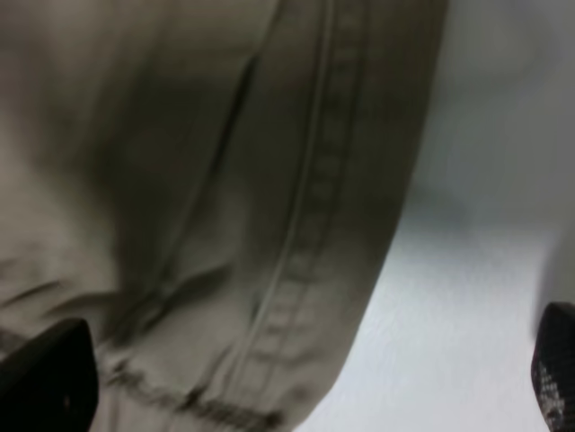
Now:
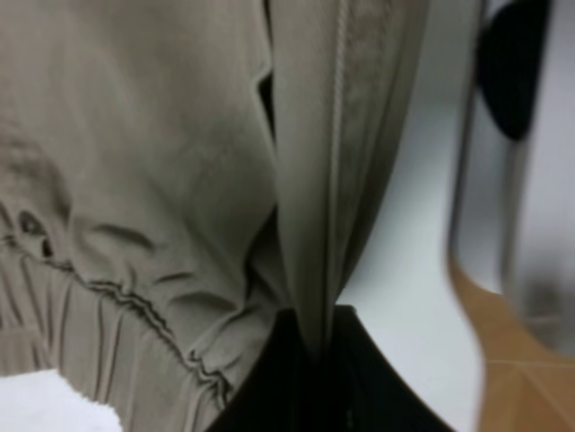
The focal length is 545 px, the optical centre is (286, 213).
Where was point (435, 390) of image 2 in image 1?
out of view
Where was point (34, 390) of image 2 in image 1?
out of view
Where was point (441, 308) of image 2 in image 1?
out of view
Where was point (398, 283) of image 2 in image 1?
out of view
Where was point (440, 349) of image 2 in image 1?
out of view
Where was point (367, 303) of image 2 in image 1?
out of view
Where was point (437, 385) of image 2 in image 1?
out of view
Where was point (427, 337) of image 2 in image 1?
out of view
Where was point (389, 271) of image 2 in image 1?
out of view
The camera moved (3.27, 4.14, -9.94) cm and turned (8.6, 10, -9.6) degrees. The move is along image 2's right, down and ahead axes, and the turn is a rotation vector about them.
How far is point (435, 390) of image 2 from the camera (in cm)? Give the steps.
Match in image 1: out of view, so can't triangulate
Depth by eye ~ 23.8 cm
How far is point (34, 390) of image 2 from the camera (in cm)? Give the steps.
Match in image 1: out of view, so can't triangulate
Depth by eye ~ 24.1 cm
